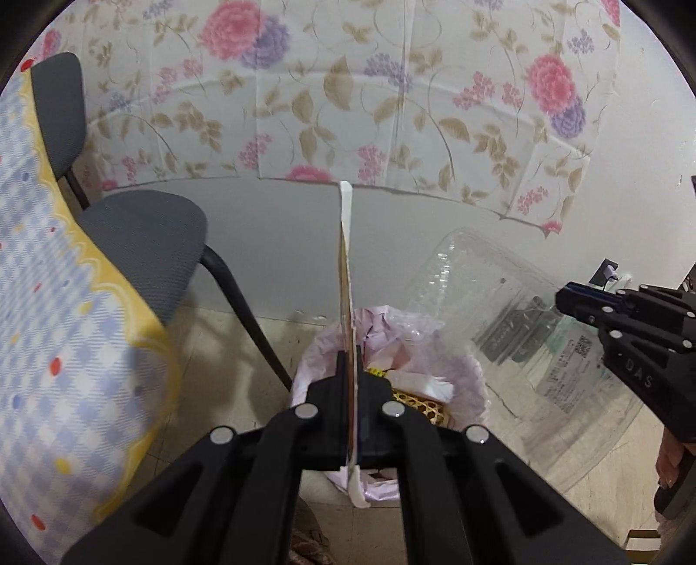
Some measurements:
Which is at a greater distance from the camera, the grey chair at pixel <144, 244> or the surface at <423, 244>? Don't guess: give "None" if it isn't shown.
surface at <423, 244>
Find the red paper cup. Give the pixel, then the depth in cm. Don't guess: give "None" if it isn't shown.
None
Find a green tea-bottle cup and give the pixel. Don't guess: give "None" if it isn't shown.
None
pale pink bag visible? (Y/N)
Y
depth from camera for the surface at <463, 222>
(Unit: cm)
45.7
Let me know the depth of the surface at <396, 325>. (Unit: cm)
40.3
